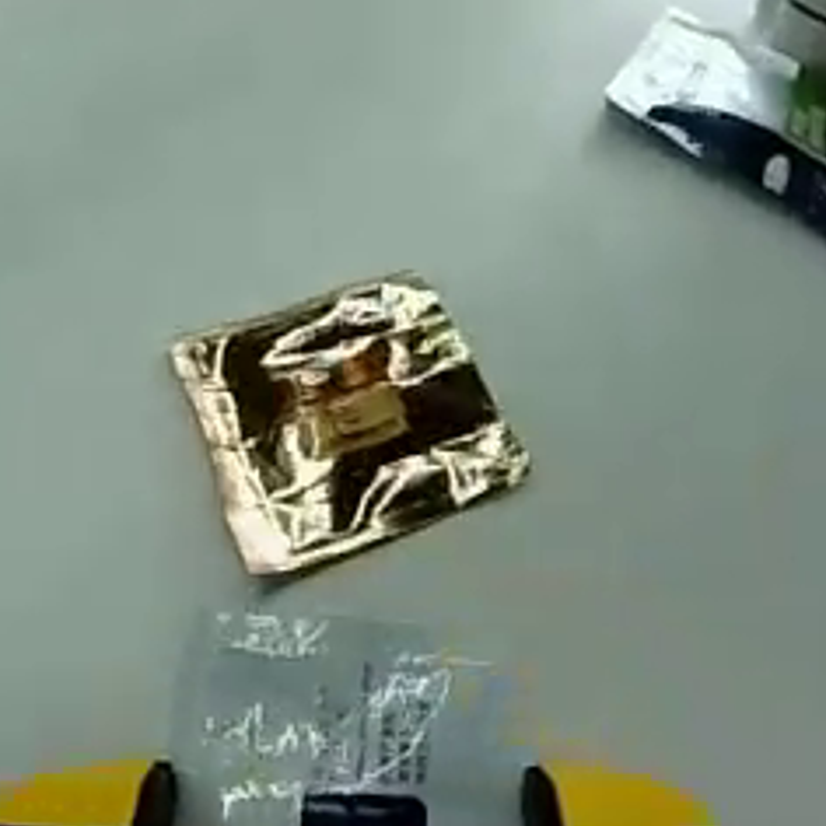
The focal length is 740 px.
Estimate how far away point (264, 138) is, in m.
0.21
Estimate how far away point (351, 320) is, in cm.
17.4
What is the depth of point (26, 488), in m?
0.15
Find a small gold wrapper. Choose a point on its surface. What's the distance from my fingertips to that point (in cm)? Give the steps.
Where the fingertips would meet: at (314, 722), depth ≈ 12.4 cm
Small gold wrapper: at (351, 421), depth ≈ 15.9 cm
Forward = object depth - fingertip depth = 15.9 - 12.4 = 3.5 cm
Right of the fingertips ≈ 0.7 cm
Down from the fingertips ≈ -5.4 cm
Distance = √(forward² + right² + down²) = √(3.5² + 0.7² + (-5.4)²) = 6.5 cm
